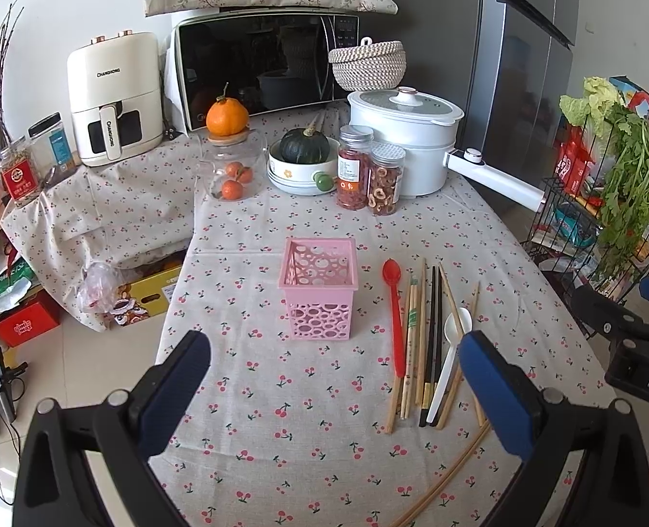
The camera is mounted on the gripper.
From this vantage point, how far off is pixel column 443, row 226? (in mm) ~509 millimeters.
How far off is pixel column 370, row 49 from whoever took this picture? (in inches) ~18.3 inches.
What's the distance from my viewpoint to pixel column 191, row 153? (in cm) ~61.7 centimeters.
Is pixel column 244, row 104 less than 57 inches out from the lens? Yes.
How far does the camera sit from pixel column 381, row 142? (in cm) ~48.8 centimeters.
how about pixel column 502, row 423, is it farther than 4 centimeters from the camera Yes.
